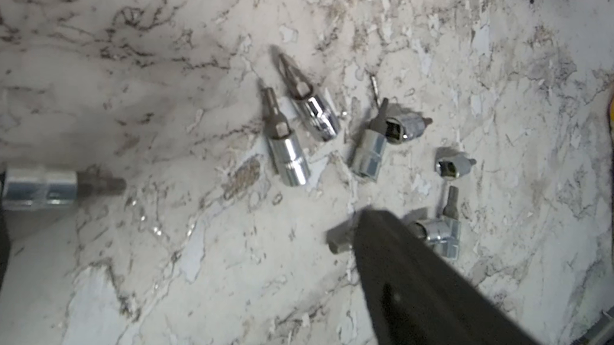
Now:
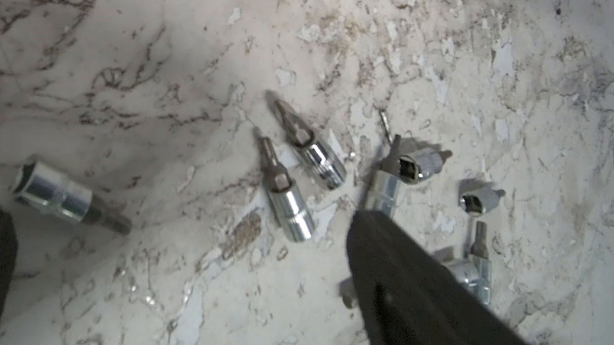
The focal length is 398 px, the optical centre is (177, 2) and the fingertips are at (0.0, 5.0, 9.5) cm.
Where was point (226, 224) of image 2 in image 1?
[229, 166]
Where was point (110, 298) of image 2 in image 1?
[121, 225]
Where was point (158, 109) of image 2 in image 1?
[172, 52]
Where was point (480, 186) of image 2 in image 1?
[455, 154]
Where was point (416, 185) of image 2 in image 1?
[400, 146]
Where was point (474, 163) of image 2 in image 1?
[450, 133]
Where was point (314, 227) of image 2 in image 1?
[308, 176]
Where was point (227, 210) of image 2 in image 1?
[230, 153]
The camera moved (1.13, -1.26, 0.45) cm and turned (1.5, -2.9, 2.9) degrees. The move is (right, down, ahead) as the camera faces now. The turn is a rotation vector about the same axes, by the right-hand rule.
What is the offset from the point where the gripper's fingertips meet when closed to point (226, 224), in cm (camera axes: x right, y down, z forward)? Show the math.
Match in image 1: (229, 166)
Lens distortion: small
Corrected for the turn = (229, 166) rotated by (-1.5, 2.9, -2.9) degrees = (259, 176)
Parallax in y = 176 - 224 = -48 px
Pixels from centre = 176 - 2 = 174 px
Depth = (focal length · move down - pixels from centre · move ahead) / parallax = (398 · (-1.26) - 174 · 0.45) / (-48) = (-501.48 - 78.3) / (-48) = -579.78 / (-48) = 12.1 cm
Right of the camera ≈ 1.5 cm
Down from the camera ≈ 6.3 cm
Offset = (right, down, depth) - fingertips = (1.5, 6.3, 12.1) - (0.0, 5.0, 9.5) = (1.5, 1.3, 2.6) cm
If I closed now, would that point be between the fingertips? no
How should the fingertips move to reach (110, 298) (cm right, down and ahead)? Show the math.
Match in image 1: (121, 225)
Lens distortion: small
Corrected for the turn = (121, 225) rotated by (-1.5, 2.9, -2.9) degrees = (152, 240)
Parallax in y = 240 - 298 = -58 px
Pixels from centre = 240 - 2 = 238 px
Depth = (focal length · move down - pixels from centre · move ahead) / parallax = (398 · (-1.26) - 238 · 0.45) / (-58) = (-501.48 - 107.1) / (-58) = -608.58 / (-58) = 10.5 cm
Right of the camera ≈ -1.8 cm
Down from the camera ≈ 7.3 cm
Offset = (right, down, depth) - fingertips = (-1.8, 7.3, 10.5) - (0.0, 5.0, 9.5) = (-1.8, 2.3, 1.0) cm
If I closed now, would that point be between the fingertips? no
